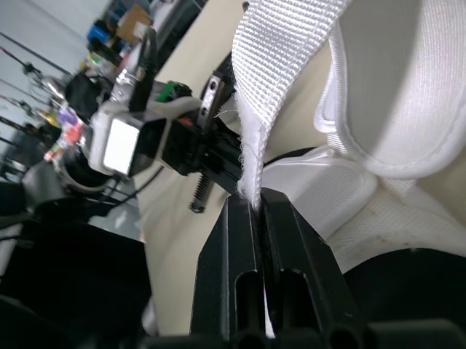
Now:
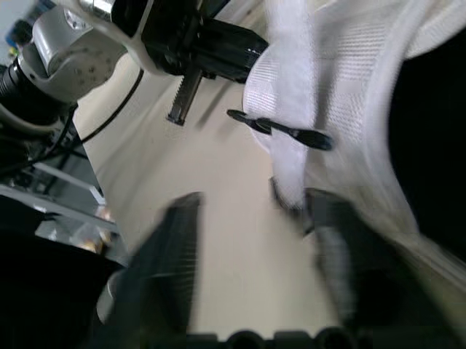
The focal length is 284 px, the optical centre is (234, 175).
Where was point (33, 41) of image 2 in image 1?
[92, 129]
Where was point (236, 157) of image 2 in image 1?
hidden
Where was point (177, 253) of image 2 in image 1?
on the gripper
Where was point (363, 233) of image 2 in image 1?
on the gripper
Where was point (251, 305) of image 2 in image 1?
out of view
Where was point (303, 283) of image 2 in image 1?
out of view
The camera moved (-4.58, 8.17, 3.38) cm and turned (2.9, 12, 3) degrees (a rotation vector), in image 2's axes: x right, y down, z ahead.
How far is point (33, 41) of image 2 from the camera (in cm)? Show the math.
Match in image 1: (92, 129)
Lens distortion: too large to triangulate
Estimated depth: about 21.9 cm
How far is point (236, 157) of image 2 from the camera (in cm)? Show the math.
Match in image 1: hidden, so can't triangulate
Estimated depth: about 19.5 cm
